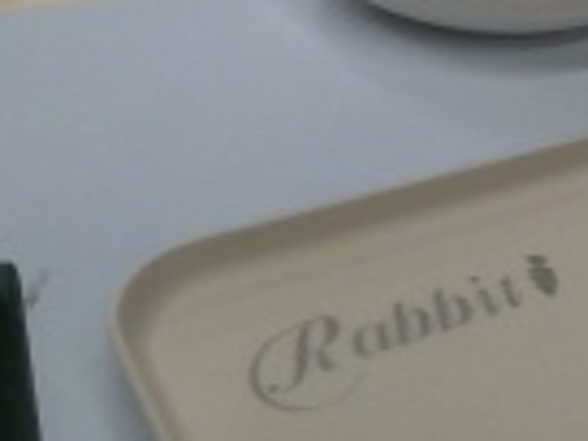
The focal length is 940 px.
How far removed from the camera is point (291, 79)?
397 millimetres

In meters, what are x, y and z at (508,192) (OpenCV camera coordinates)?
(0.073, -0.009, 0.315)

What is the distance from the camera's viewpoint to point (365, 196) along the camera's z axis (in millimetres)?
296

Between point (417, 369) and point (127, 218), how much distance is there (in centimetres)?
11.6

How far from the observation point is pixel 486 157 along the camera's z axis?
34.6cm

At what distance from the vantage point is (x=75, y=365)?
0.257 metres

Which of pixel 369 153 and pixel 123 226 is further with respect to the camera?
pixel 369 153

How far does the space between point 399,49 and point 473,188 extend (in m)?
0.132

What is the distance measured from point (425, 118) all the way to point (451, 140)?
2.0 centimetres

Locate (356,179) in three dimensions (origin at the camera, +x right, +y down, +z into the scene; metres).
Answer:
(0.023, -0.014, 0.333)

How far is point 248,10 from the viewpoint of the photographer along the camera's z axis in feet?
1.510

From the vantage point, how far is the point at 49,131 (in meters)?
0.362

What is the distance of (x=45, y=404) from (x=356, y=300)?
8.9cm

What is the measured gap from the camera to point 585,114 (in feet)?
1.225

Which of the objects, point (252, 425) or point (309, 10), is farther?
point (309, 10)

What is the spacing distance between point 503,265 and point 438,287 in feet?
0.078

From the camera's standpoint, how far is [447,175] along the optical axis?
0.306 meters

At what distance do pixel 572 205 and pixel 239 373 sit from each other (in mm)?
133

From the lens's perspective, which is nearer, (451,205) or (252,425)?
(252,425)

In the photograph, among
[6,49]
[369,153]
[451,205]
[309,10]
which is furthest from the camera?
[309,10]

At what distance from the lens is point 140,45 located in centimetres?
42.5

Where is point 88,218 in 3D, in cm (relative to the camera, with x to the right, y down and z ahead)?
(-6.6, -0.1, 31.4)

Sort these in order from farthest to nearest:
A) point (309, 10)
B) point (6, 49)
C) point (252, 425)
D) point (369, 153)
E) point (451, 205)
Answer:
point (309, 10) → point (6, 49) → point (369, 153) → point (451, 205) → point (252, 425)
